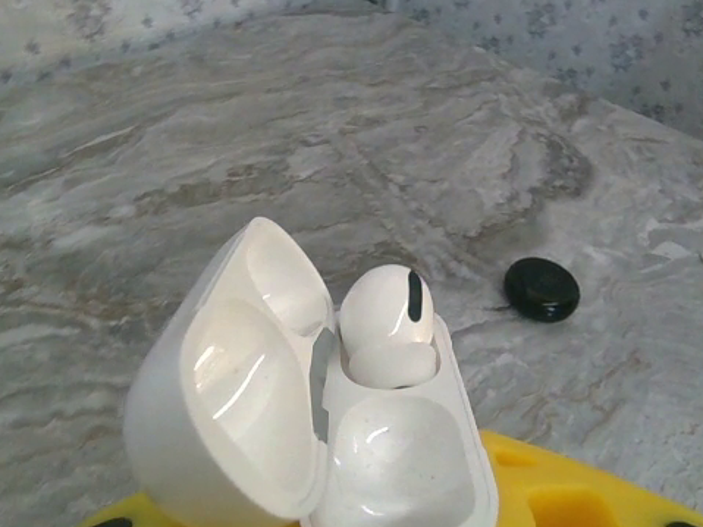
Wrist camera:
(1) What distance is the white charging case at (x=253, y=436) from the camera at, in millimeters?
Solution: Roughly 59 millimeters.
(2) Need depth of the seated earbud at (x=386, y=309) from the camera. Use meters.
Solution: The seated earbud at (x=386, y=309) sits about 0.08 meters away.
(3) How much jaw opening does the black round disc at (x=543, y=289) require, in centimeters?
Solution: Around 5 centimeters, I'd say.
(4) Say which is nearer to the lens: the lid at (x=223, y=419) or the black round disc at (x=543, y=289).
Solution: It looks like the lid is nearer.
